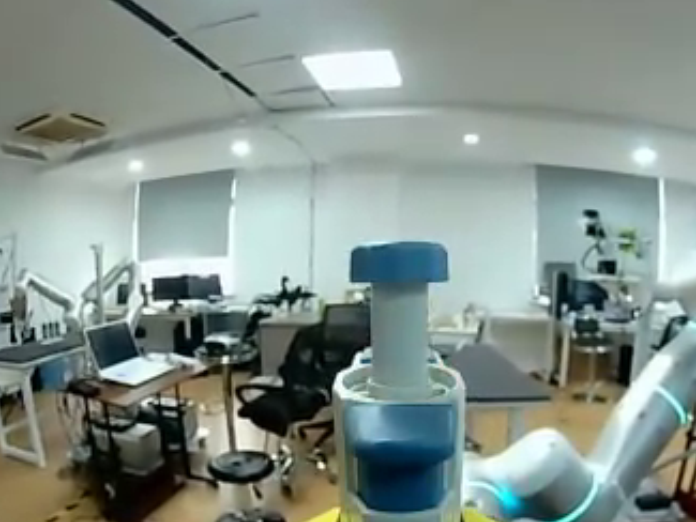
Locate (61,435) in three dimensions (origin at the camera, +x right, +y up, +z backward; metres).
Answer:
(-2.343, -1.249, -2.917)

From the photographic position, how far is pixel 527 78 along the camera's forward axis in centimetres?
287.2

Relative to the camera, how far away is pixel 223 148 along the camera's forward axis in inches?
183.25

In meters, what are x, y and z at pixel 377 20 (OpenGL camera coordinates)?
(0.129, 1.364, -2.297)

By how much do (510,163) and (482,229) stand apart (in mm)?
874

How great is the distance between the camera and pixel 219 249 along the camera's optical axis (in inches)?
225.07

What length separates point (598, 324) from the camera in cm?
409.4

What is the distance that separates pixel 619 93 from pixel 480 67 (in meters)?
1.070

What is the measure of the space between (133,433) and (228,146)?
3.127 metres

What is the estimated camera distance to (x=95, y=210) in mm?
5402

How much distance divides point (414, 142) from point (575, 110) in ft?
5.457

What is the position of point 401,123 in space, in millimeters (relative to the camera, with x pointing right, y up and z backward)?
(441, 1224, -3858)

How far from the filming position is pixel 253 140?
438.4 cm

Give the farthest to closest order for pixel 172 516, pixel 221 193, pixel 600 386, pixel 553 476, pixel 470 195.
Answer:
1. pixel 221 193
2. pixel 470 195
3. pixel 600 386
4. pixel 172 516
5. pixel 553 476

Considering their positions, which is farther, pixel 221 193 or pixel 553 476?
pixel 221 193

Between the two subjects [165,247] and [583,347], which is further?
[165,247]

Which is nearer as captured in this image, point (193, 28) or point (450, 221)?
point (193, 28)

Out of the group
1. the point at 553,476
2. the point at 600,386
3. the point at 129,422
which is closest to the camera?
the point at 553,476

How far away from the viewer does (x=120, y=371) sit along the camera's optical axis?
2.043m

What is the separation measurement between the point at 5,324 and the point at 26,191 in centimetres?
149.0

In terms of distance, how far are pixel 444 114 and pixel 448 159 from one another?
5.143 feet

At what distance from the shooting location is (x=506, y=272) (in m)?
4.999

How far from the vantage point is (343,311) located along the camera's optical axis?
3.390 m
